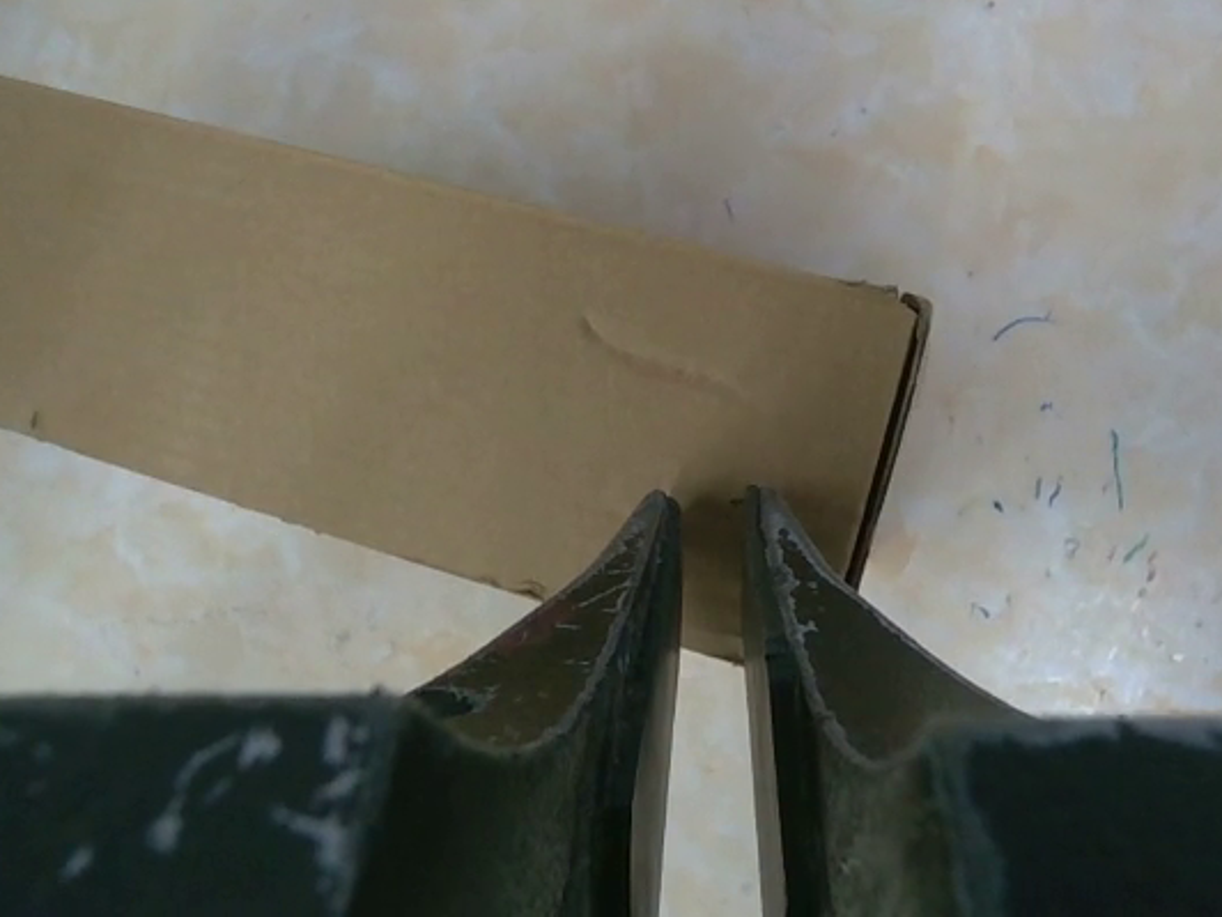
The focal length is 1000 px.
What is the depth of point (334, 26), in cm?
36.9
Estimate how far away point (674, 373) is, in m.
0.155
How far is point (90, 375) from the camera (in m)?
0.169
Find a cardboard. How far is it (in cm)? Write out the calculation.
Position in the image: (416, 364)
Edges: (264, 511), (348, 165)
Apparent span = √((348 − 264)² + (511 − 165)²) = 356 px
Real span ≈ 5.9 cm
Depth = focal length × real span ÷ apparent span = 1000 × 5.9 ÷ 356 = 16.6 cm
